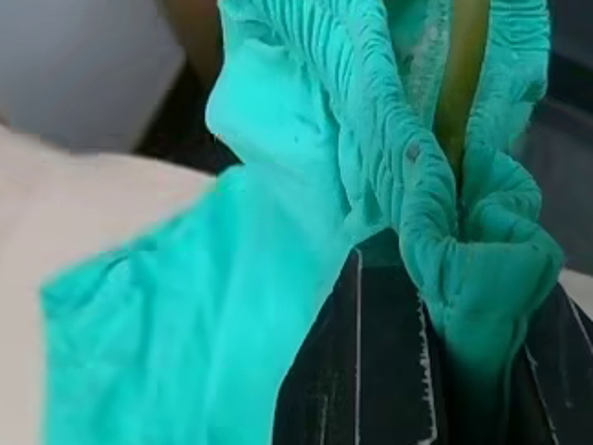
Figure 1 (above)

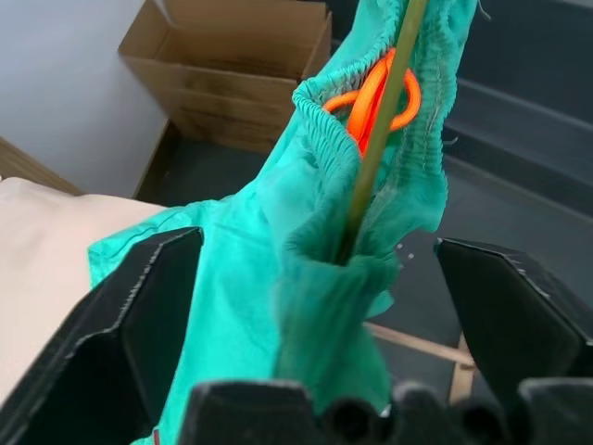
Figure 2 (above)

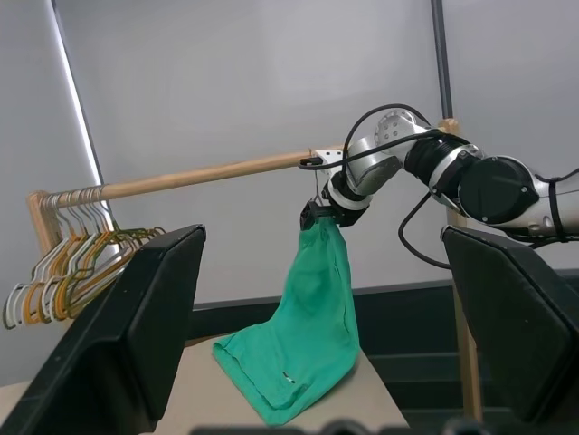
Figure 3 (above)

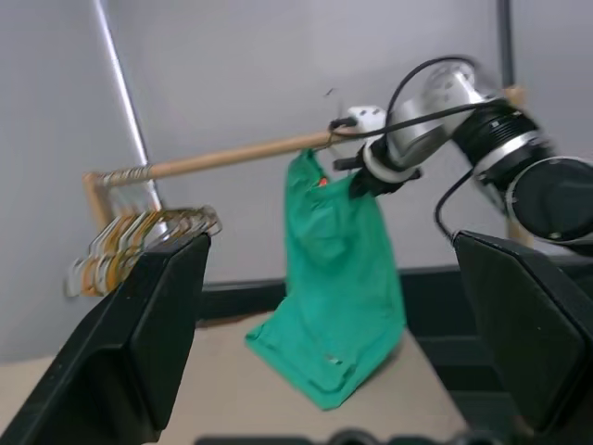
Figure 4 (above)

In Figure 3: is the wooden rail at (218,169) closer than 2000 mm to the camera yes
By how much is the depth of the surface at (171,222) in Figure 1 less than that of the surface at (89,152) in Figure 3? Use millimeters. 743
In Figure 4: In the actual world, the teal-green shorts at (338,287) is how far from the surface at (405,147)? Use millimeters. 262
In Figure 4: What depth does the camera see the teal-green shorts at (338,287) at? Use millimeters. 574
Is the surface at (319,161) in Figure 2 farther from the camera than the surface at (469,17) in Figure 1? yes
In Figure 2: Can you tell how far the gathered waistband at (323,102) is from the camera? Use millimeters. 130
